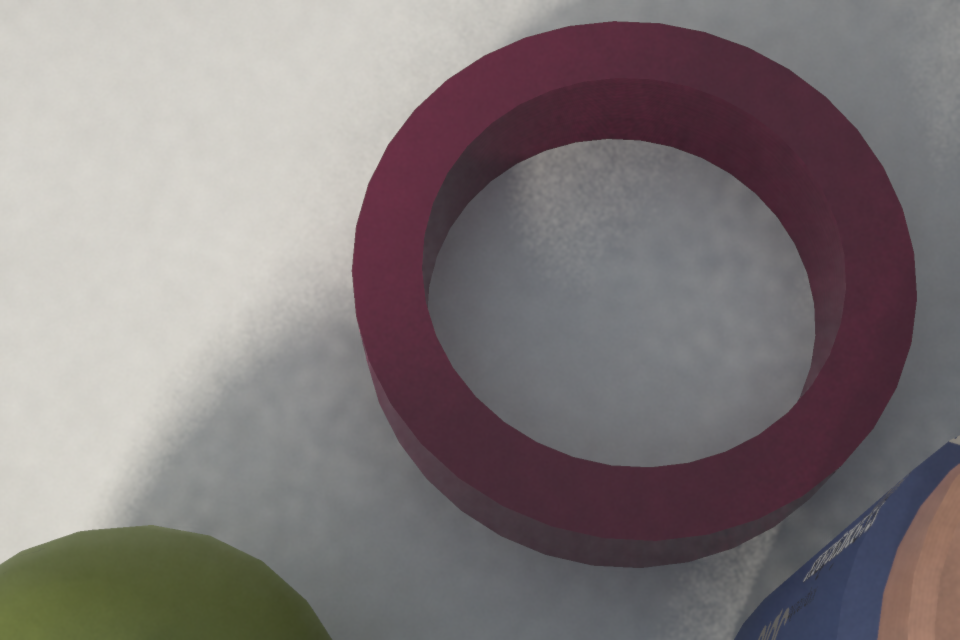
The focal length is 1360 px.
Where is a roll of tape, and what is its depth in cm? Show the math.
Position in the image: (700, 119)
Edges: (432, 93), (823, 484)
Apparent size = √((823 - 432)² + (484 - 93)²) = 553 px
Actual size ≈ 10.1 cm
Distance = focal length × actual size / apparent size = 1360 × 10.1 / 553 = 24.8 cm
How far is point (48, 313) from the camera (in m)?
0.267
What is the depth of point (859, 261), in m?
0.244
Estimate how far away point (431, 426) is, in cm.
23.3
